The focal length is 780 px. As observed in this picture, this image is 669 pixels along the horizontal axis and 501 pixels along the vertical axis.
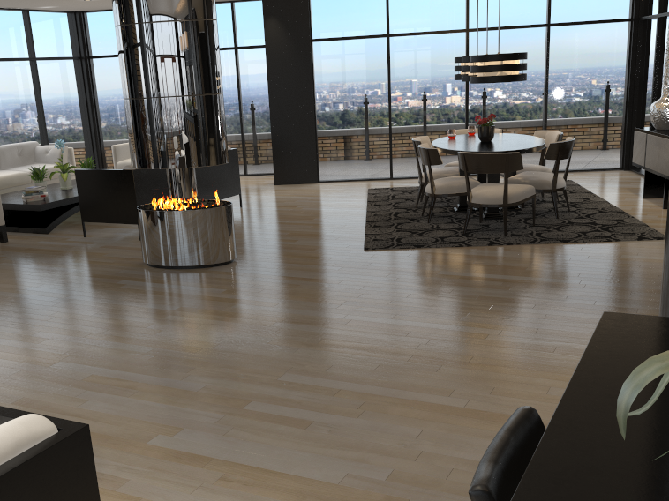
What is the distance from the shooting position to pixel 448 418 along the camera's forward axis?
3714mm

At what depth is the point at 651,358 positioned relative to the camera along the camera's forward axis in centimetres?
103

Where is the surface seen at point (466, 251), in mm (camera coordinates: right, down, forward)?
(1178, 17, 7047)

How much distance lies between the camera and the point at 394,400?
3.95 m

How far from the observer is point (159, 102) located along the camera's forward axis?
657 cm

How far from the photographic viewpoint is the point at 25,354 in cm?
488

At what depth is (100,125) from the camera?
1312cm

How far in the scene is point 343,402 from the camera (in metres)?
3.94

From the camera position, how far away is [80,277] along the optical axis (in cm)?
679

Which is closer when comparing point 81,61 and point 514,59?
point 514,59

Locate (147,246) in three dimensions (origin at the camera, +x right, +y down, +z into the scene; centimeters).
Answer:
(-168, -4, 697)

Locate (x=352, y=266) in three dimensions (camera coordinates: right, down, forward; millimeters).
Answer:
(154, 143, 6704)

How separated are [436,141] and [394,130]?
262 cm

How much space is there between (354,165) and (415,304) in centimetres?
646

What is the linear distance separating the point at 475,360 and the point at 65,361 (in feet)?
8.13

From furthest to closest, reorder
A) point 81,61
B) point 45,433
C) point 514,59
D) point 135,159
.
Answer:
point 81,61 → point 514,59 → point 135,159 → point 45,433

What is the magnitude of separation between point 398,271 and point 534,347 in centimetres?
202

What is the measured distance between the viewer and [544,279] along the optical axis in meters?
6.05

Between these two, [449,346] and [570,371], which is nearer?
[570,371]

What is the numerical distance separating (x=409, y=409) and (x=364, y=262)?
3087mm

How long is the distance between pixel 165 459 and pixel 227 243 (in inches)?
145

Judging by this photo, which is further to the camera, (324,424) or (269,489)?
(324,424)

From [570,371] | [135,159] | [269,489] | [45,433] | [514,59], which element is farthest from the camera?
[514,59]
